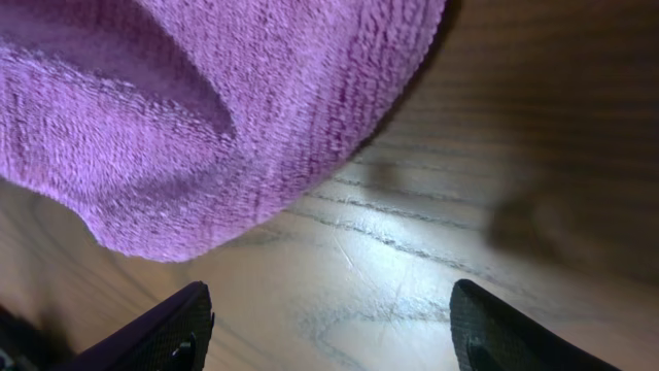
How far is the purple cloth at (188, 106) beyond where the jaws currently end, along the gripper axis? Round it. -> The purple cloth at (188, 106): 7 centimetres.
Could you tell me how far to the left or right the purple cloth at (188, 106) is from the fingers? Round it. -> Maybe 6 centimetres to the left.
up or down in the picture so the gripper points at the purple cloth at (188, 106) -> Direction: up.
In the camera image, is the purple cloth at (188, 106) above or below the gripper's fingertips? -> The purple cloth at (188, 106) appears above the gripper's fingertips in the camera image.
